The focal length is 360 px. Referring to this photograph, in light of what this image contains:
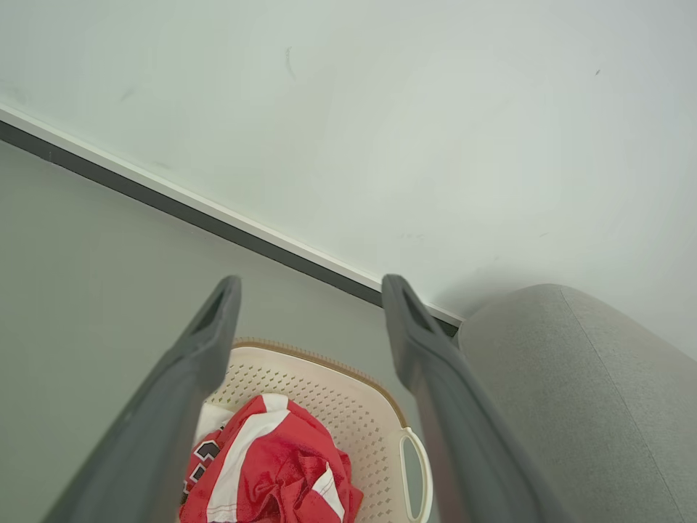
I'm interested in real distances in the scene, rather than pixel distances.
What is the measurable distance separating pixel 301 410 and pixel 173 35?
56.1cm

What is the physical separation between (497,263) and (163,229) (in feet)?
2.228

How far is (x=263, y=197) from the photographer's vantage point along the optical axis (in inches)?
25.61

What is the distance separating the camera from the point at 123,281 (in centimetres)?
51.4

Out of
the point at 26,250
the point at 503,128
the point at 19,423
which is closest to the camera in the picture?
the point at 19,423

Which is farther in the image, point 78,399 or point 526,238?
point 526,238

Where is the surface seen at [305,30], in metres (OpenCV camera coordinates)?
(-0.060, -0.320, 0.494)

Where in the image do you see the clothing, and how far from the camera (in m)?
[271, 465], 0.410 m

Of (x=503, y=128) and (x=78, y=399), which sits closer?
(x=78, y=399)

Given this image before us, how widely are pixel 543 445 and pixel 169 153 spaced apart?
2.449ft

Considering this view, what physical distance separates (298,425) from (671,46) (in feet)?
2.447

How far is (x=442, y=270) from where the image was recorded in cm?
79.0

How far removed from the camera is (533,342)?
0.627 meters

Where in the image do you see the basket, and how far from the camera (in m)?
(351, 406), 0.523 m

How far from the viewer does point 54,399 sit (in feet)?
1.217

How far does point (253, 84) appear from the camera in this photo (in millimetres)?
529

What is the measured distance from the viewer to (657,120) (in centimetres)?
60.9

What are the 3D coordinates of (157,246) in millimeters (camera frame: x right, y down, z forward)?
(-339, -27, 592)

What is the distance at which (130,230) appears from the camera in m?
0.581
